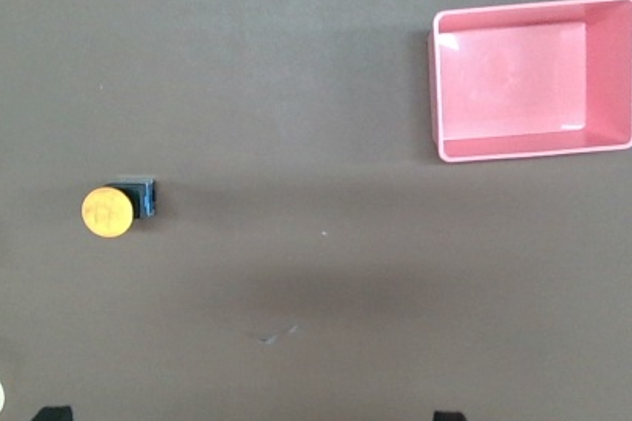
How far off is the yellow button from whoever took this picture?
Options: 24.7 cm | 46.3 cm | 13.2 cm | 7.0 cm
46.3 cm
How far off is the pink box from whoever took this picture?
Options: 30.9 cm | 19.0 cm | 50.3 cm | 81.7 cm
50.3 cm
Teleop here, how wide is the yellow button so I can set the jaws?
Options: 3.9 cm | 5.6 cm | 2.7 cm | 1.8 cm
3.9 cm
